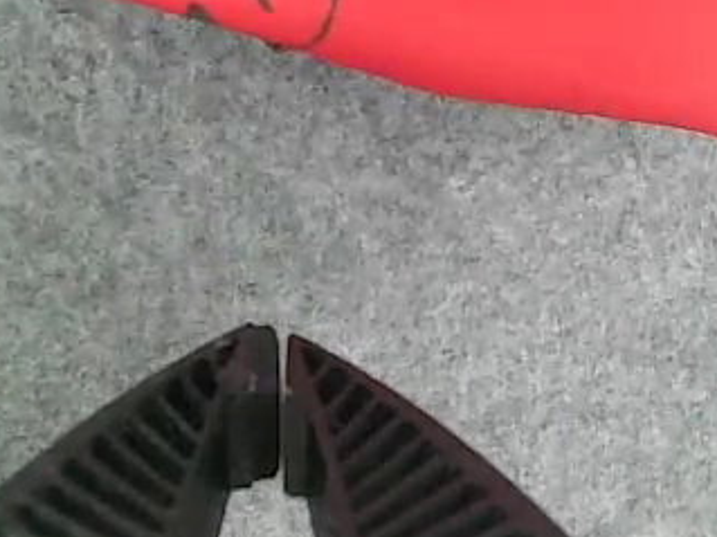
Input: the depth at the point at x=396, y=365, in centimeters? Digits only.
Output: 27.8
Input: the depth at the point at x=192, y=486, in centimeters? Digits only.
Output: 10.5
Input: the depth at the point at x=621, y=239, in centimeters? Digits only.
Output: 28.5
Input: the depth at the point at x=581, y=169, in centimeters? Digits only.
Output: 27.7
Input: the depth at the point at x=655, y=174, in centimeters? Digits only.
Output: 28.2
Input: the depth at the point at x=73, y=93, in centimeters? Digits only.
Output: 23.9
